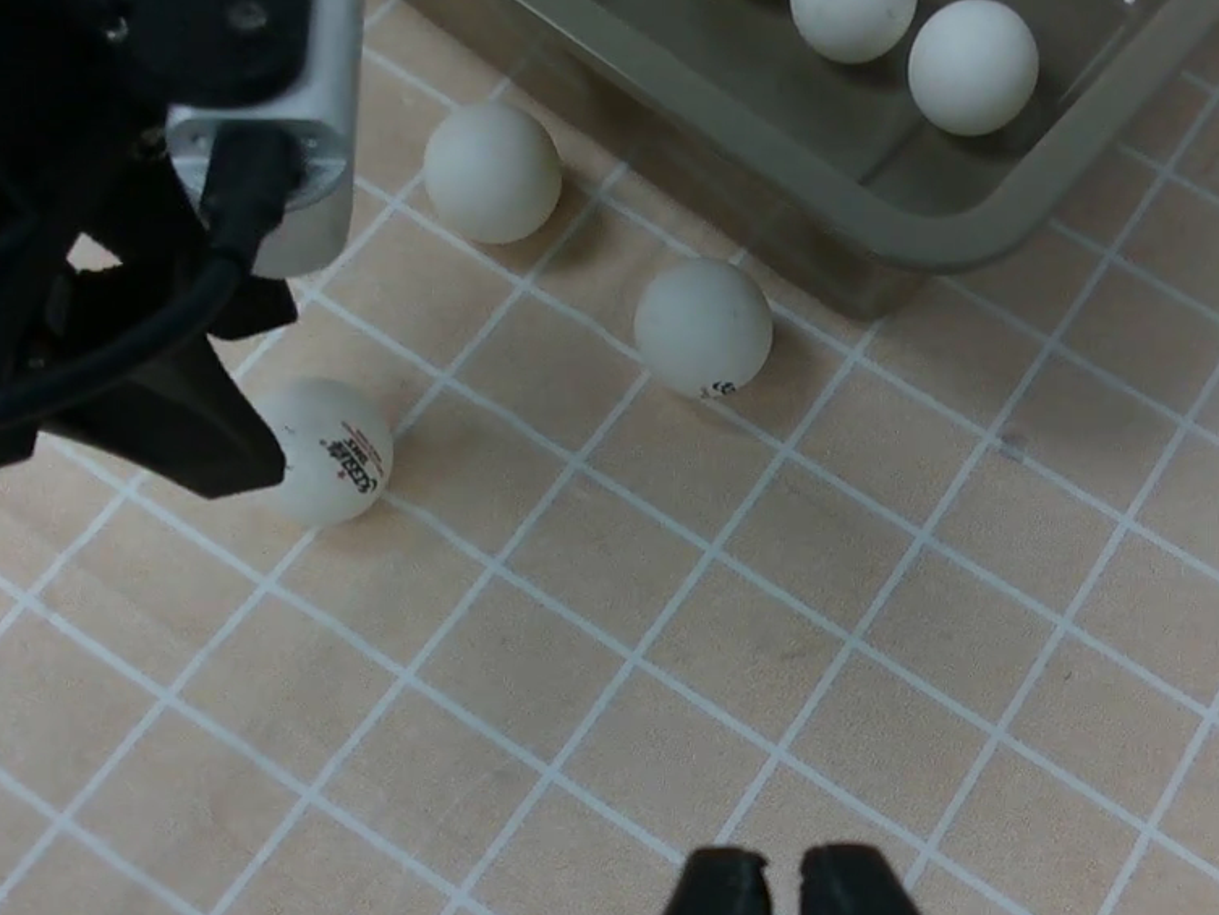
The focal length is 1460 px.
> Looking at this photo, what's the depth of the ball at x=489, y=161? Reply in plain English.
Roughly 0.419 meters.
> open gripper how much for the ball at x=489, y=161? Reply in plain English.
I'd put it at 0.039 meters.
